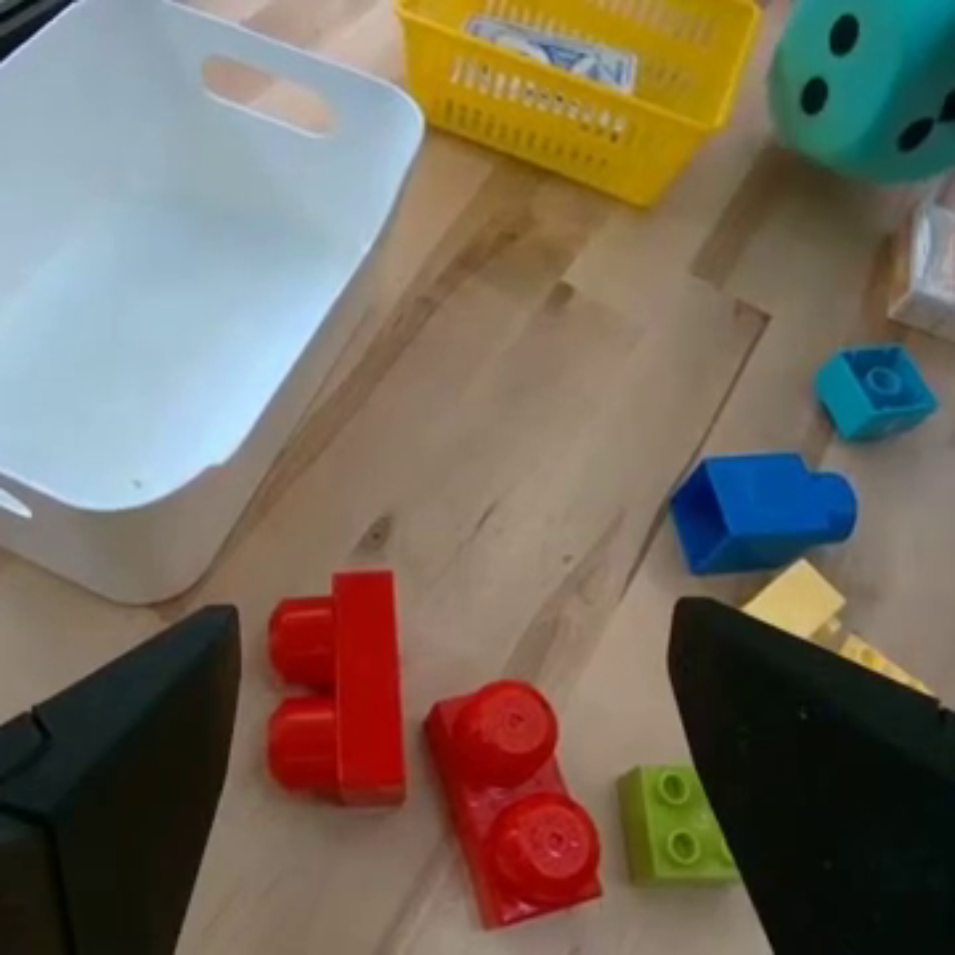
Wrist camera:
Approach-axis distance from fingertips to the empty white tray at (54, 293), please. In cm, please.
Estimated 25cm.
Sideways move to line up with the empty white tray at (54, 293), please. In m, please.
Probably 0.14m left.
